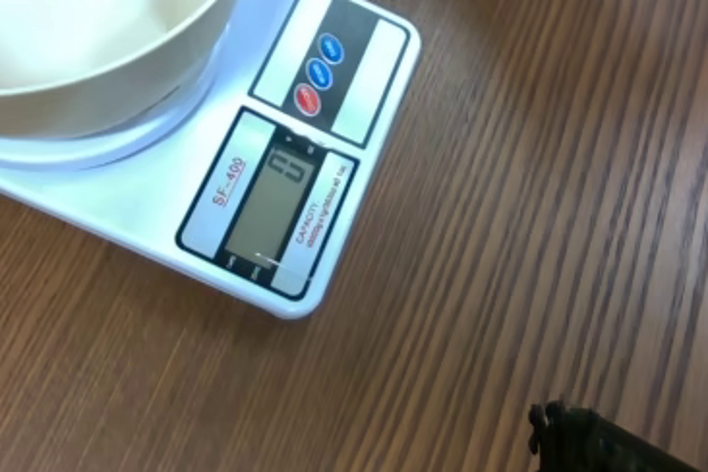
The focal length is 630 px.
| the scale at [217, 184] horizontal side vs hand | left |
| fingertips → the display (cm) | 16.3 |
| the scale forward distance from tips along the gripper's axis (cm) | 16.4 |
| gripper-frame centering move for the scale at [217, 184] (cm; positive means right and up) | [-1.7, -3.0] |
